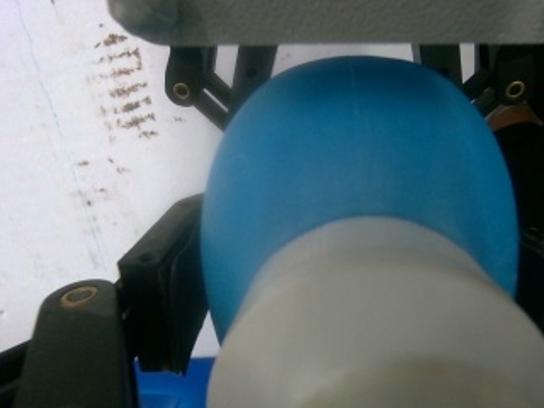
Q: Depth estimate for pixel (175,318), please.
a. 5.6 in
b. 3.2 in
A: b
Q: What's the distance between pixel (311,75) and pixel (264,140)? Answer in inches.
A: 0.7 in
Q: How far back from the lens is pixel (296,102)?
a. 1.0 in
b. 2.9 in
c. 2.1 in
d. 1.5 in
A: b
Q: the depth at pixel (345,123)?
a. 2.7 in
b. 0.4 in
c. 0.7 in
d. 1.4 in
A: a
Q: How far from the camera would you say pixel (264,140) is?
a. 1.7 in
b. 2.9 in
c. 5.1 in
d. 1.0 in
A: b
